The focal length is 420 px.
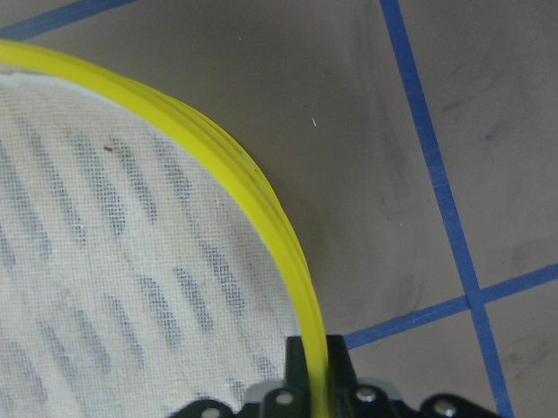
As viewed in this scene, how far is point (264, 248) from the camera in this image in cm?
16.4

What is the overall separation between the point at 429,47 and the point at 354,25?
46 mm

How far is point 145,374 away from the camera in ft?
0.57

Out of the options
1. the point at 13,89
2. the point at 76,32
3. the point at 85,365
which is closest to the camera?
the point at 13,89

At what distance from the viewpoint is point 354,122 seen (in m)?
0.24

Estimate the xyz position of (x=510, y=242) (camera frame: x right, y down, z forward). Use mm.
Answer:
(144, 21, 255)

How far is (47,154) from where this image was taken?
16.0 cm

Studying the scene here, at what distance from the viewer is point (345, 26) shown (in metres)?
0.24

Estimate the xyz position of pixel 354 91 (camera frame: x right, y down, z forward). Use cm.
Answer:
(4.4, -6.8, 24.1)

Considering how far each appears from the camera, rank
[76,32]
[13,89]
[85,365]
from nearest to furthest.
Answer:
[13,89] < [85,365] < [76,32]

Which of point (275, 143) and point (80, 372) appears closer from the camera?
point (80, 372)

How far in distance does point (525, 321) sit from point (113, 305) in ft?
0.80

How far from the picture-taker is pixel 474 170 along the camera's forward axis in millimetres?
248

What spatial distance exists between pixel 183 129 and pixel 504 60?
0.716ft

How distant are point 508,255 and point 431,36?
0.14m

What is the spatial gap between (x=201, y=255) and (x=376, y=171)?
12.7cm

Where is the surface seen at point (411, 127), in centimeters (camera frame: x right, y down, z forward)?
(7.8, -4.8, 24.4)

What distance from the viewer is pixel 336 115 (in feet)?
0.80

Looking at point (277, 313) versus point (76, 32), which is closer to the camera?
point (277, 313)

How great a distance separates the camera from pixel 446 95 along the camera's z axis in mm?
242

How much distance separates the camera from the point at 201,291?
0.17m

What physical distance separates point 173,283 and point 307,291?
70 mm

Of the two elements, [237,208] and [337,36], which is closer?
[237,208]
